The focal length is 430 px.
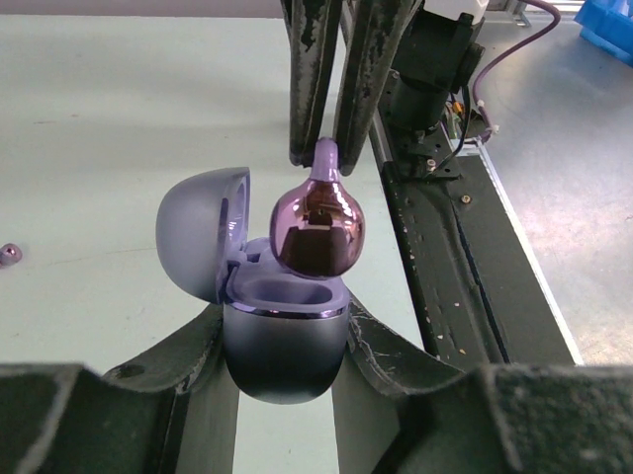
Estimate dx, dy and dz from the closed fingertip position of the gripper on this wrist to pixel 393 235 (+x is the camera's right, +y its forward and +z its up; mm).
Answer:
(88, 294, 21)

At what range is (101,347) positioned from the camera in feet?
1.12

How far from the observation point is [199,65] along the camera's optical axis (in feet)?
1.89

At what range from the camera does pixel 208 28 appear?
2.074ft

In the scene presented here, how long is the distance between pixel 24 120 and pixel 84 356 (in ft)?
1.05

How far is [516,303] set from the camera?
406 millimetres

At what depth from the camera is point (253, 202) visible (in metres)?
0.45

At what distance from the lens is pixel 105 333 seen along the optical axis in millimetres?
349

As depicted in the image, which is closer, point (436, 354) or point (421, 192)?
point (436, 354)

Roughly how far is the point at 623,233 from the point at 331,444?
0.54 metres

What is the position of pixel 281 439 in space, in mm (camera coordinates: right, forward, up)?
(-25, 302, -145)

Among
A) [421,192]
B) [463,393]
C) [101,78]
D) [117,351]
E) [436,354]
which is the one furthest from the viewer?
[101,78]

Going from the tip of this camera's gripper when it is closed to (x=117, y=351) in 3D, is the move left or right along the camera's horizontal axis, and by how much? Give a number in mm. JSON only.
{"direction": "left", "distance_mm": 155}

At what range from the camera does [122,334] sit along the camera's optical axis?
1.148 ft

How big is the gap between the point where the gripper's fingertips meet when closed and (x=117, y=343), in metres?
0.26

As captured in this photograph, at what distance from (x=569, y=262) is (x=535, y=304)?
7.2 centimetres

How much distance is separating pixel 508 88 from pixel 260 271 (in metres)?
0.63

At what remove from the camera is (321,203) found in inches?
3.23

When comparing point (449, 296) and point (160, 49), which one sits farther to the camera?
point (160, 49)

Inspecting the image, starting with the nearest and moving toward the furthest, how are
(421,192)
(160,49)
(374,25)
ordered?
(374,25) < (421,192) < (160,49)

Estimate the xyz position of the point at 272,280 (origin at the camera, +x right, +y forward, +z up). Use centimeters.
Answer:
(-0.9, 8.9, -0.9)

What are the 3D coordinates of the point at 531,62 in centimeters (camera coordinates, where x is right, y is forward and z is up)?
(32.4, 65.7, 26.4)

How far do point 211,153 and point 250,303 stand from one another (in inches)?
16.76

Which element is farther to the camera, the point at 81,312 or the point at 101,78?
the point at 101,78

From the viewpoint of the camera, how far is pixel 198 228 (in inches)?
3.49

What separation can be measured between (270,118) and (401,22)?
0.47 metres

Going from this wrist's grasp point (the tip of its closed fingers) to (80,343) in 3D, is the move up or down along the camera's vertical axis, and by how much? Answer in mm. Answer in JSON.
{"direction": "down", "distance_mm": 69}
